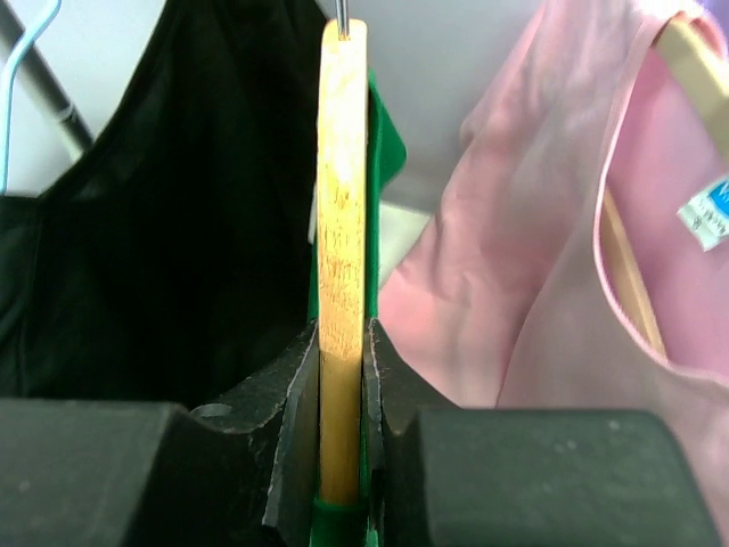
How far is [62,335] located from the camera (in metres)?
0.25

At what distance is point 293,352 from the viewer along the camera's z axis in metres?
0.11

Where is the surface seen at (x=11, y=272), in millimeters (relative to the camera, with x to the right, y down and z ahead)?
(-173, -4, 216)

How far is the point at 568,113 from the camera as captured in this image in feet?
0.98

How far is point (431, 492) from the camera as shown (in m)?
0.03

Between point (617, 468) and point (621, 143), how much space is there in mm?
277

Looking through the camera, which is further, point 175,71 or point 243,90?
point 243,90

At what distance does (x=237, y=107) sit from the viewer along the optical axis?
1.051 feet

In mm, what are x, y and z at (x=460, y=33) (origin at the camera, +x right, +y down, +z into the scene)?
(89, -229, 411)

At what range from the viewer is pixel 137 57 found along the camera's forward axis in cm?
54.8

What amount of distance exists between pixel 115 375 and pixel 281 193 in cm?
22.1

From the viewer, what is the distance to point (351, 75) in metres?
0.11

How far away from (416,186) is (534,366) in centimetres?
32.5

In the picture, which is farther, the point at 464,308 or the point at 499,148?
the point at 464,308

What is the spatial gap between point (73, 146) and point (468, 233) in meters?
0.36

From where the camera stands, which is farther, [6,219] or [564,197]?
[564,197]

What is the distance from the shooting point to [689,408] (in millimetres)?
197
